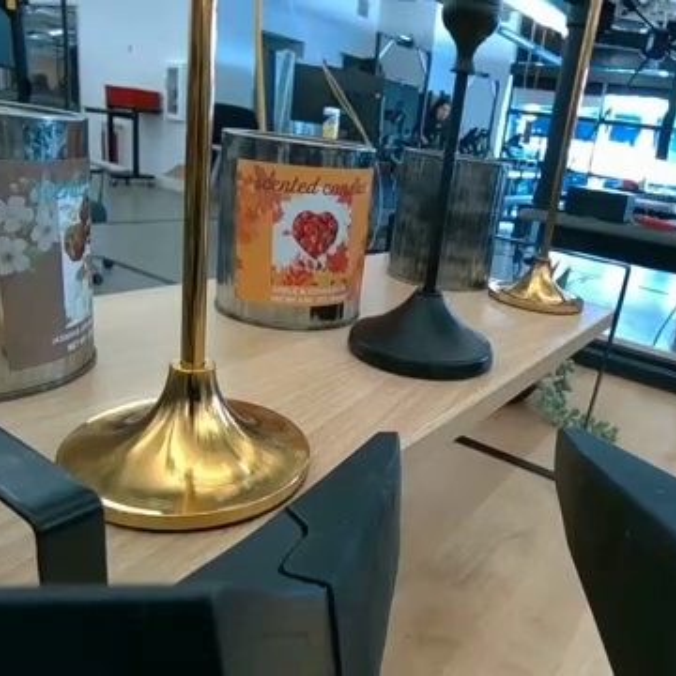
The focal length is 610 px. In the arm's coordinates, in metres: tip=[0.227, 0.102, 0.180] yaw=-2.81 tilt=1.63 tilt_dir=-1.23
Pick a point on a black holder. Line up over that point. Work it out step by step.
Black holder: at (415, 340)
Spot straight below the gripper: (433, 667)
Gap right in the picture: about -0.008 m
Gap up in the picture: about 0.156 m
Picture right, in the arm's axes = (cos(yaw), sin(yaw)) = (cos(-2.81), sin(-2.81)) = (-0.946, -0.326)
Picture up, in the arm's axes = (-sin(yaw), cos(yaw)) = (0.326, -0.946)
Move = gap right * picture right + gap up * picture up = -0.008 * (-0.946, -0.326) + 0.156 * (0.326, -0.946) = (0.058, -0.145) m
New position = tip + move = (0.227, 0.102) + (0.058, -0.145) = (0.285, -0.043) m
Distance to move = sqrt(0.058^2 + (-0.145)^2) = 0.156 m
Already lined up (within 0.02 m)? 0.156 >= 0.02, so no
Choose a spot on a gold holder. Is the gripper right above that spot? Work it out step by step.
Gold holder: at (190, 459)
Spot straight below the gripper: (433, 667)
Gap right in the picture: about -0.062 m
Gap up in the picture: about 0.034 m
Picture right, in the arm's axes = (cos(yaw), sin(yaw)) = (cos(-2.81), sin(-2.81)) = (-0.946, -0.326)
Picture up, in the arm's axes = (-sin(yaw), cos(yaw)) = (0.326, -0.946)
Move = gap right * picture right + gap up * picture up = -0.062 * (-0.946, -0.326) + 0.034 * (0.326, -0.946) = (0.070, -0.012) m
New position = tip + move = (0.227, 0.102) + (0.070, -0.012) = (0.297, 0.090) m
Distance to move = sqrt(0.070^2 + (-0.012)^2) = 0.071 m
Lined up (within 0.02 m)? 0.071 >= 0.02, so no
